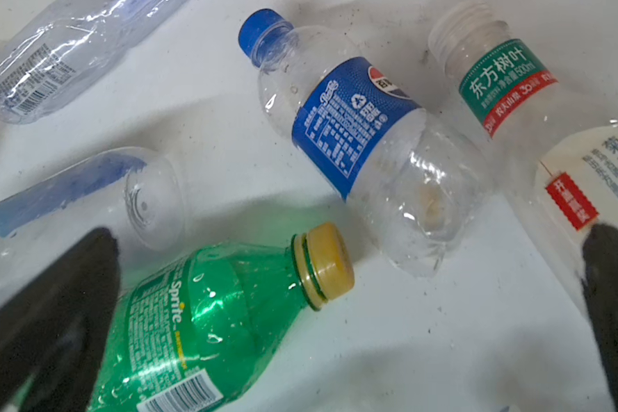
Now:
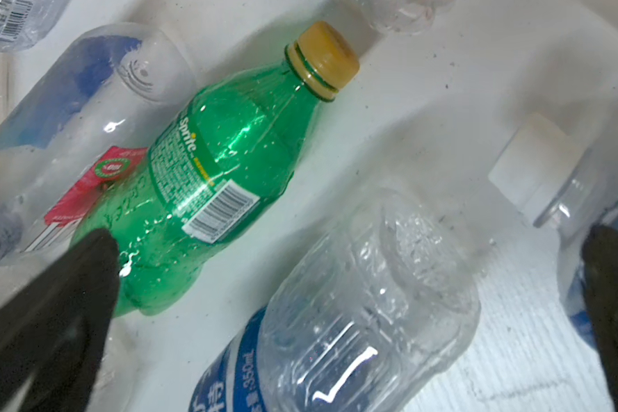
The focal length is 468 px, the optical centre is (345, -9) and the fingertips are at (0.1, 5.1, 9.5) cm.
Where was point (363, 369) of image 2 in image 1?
out of view
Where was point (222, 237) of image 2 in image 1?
out of view
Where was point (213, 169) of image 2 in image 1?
[190, 350]
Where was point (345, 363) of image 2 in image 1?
out of view
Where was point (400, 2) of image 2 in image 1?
[414, 245]
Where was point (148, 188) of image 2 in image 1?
[117, 346]
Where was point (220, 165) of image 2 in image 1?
[199, 348]
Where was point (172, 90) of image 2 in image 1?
[159, 229]
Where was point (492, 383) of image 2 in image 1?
out of view
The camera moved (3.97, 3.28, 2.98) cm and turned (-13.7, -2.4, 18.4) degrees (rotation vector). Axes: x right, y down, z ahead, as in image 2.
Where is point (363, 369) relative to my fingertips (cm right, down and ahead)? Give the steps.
In image 1: out of view, so can't triangulate
Estimated depth ≈ 17.1 cm
Right of the camera ≈ 0.6 cm
Down from the camera ≈ 12.9 cm
Offset = (right, down, depth) - fingertips = (0.6, 12.9, 17.1) - (0.1, 5.1, 9.5) = (0.5, 7.8, 7.6) cm
If I closed now, would that point be between the fingertips? no
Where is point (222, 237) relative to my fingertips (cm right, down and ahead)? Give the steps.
In image 1: out of view, so can't triangulate
Estimated depth ≈ 21.1 cm
Right of the camera ≈ -5.6 cm
Down from the camera ≈ 10.4 cm
Offset = (right, down, depth) - fingertips = (-5.6, 10.4, 21.1) - (0.1, 5.1, 9.5) = (-5.7, 5.3, 11.6) cm
If I closed now, would that point be between the fingertips? no
